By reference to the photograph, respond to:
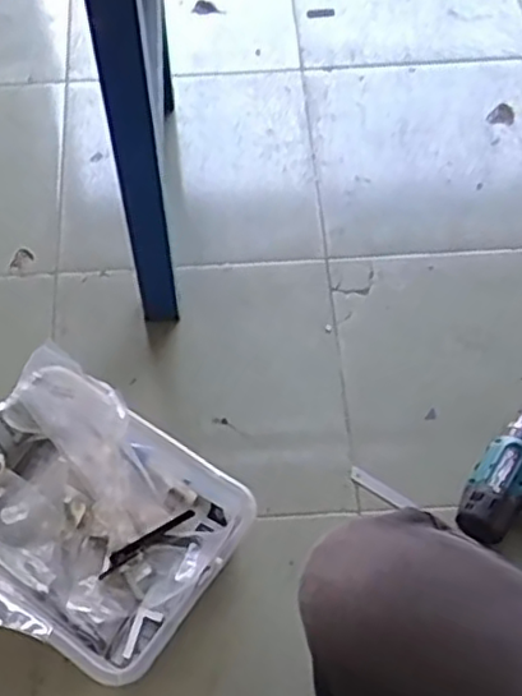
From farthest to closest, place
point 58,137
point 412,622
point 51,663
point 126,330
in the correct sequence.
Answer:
point 58,137 > point 126,330 > point 51,663 > point 412,622

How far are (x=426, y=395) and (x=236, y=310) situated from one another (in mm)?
302

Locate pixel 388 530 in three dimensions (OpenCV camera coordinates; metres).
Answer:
(0.087, 0.126, 0.534)

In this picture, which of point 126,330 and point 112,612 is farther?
point 126,330

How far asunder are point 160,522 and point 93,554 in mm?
90

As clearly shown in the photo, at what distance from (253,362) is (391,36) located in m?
0.71

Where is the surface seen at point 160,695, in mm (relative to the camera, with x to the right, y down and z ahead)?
(-118, 406, 875)

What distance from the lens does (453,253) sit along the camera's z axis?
1.22 metres

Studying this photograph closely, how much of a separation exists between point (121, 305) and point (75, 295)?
70 millimetres

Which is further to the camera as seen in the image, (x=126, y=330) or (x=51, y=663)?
(x=126, y=330)

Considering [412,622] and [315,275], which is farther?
[315,275]

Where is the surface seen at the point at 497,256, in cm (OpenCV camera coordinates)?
(34.8, -13.0, 121.6)

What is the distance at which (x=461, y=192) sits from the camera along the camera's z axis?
130.1 cm

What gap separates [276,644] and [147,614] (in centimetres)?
16.2

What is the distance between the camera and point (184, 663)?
896mm

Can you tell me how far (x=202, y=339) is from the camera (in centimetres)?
117.2

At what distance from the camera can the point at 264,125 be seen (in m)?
1.38

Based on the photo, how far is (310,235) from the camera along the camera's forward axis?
1246 millimetres

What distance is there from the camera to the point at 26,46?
55.74 inches

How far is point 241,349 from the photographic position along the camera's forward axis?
1.17 metres

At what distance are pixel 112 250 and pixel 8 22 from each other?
44.9cm

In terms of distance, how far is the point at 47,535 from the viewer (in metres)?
0.93

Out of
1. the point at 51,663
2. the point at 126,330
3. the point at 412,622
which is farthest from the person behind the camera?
the point at 126,330
